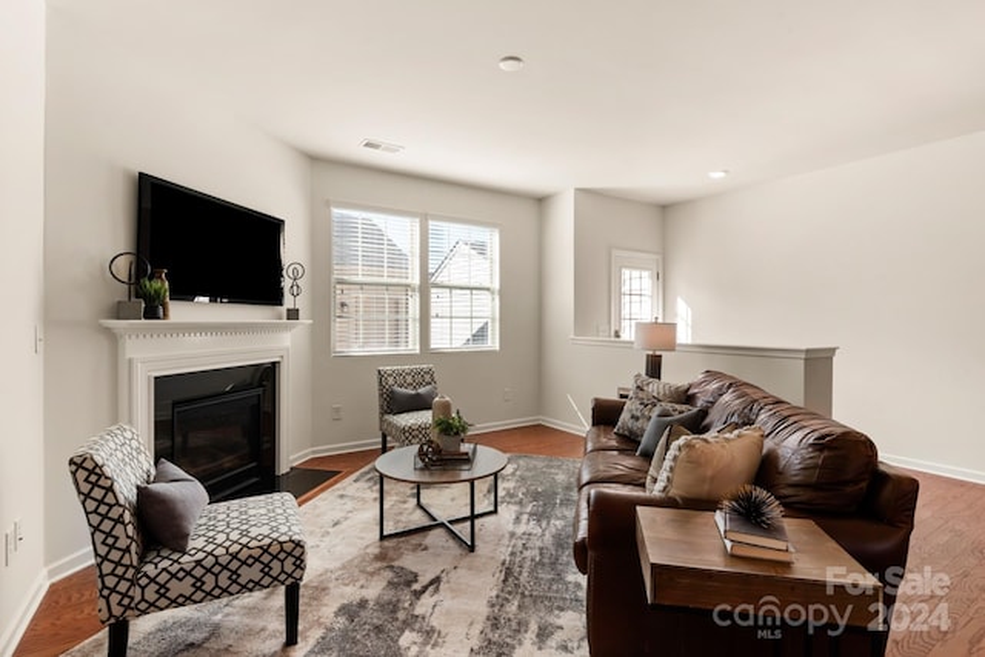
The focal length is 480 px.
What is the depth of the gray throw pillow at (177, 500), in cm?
172.0
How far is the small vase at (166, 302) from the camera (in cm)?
277.0
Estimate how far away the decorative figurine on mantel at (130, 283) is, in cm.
266.8
